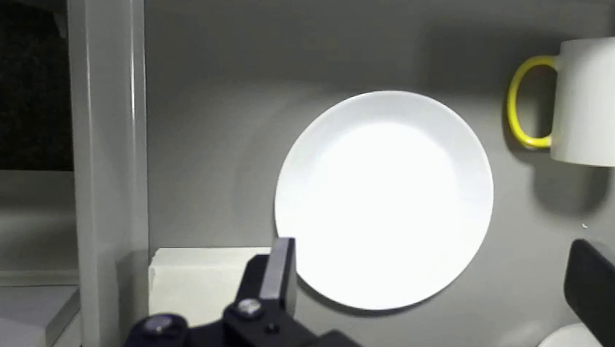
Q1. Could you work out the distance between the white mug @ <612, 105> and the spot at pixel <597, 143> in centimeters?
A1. 3.1 cm

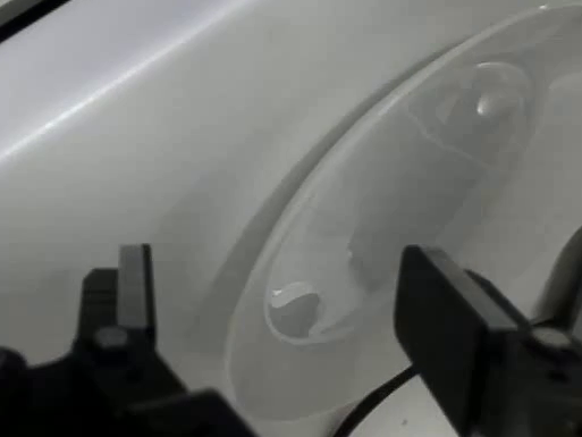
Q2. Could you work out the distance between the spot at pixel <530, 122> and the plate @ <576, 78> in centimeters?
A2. 2.2 cm

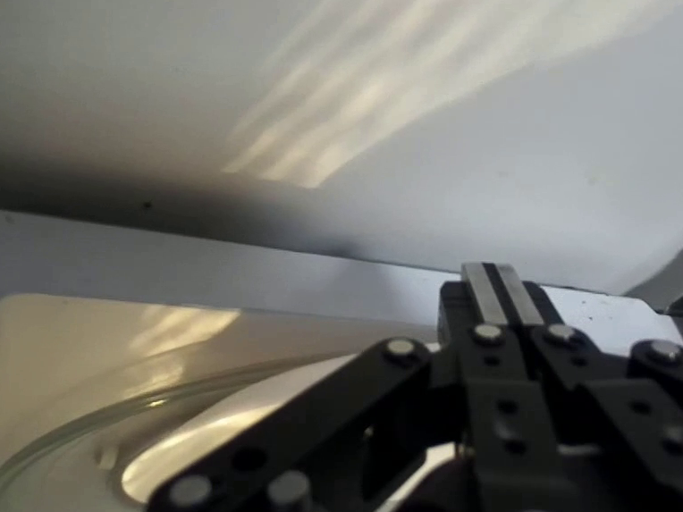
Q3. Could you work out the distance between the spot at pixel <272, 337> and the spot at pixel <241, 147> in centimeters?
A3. 6.4 cm

